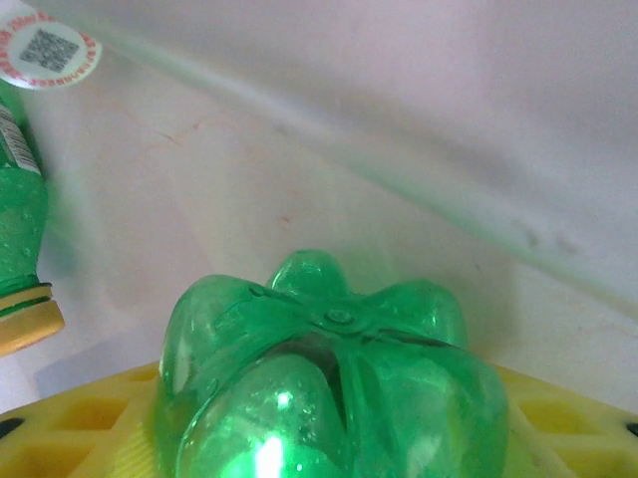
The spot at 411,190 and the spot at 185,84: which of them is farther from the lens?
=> the spot at 185,84
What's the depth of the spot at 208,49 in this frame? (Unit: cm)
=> 11.4 cm
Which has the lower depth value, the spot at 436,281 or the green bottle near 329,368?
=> the green bottle near 329,368
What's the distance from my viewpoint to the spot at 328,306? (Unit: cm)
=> 7.8 cm
